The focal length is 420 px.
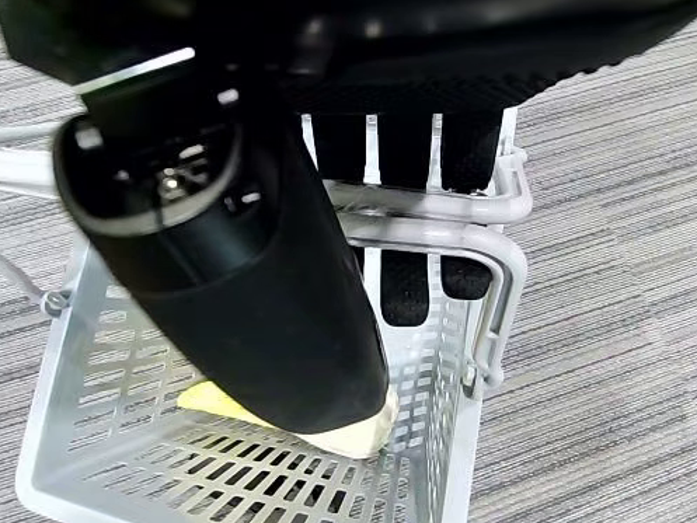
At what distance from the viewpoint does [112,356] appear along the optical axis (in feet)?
1.03

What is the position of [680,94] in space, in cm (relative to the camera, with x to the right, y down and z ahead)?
(54.8, -27.5, 65.8)

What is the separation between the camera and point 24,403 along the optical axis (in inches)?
22.23

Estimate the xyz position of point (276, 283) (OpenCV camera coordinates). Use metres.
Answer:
(-0.010, 0.003, 0.062)

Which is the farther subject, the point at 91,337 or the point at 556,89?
the point at 556,89

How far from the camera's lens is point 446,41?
49mm

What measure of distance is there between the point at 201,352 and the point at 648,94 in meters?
0.84

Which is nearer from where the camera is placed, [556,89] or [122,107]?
[122,107]

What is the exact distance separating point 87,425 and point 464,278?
307 millimetres

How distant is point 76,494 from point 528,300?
1.734ft

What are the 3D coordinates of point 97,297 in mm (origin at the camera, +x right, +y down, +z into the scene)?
(-171, 25, 303)

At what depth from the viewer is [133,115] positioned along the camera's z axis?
53 mm

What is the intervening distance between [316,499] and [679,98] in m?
0.80

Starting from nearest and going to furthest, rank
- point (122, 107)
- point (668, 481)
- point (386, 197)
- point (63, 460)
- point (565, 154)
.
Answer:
point (122, 107) → point (386, 197) → point (63, 460) → point (668, 481) → point (565, 154)

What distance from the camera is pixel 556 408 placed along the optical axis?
551 mm

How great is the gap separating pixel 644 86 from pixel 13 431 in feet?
3.40

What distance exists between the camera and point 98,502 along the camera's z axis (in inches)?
10.83

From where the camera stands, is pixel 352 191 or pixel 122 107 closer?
pixel 122 107

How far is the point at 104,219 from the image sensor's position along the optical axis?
0.05 meters

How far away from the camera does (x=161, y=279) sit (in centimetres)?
5.4

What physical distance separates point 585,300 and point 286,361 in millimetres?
618

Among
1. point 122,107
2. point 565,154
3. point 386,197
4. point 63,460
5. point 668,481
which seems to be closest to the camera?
point 122,107

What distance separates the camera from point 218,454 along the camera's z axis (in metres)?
0.32
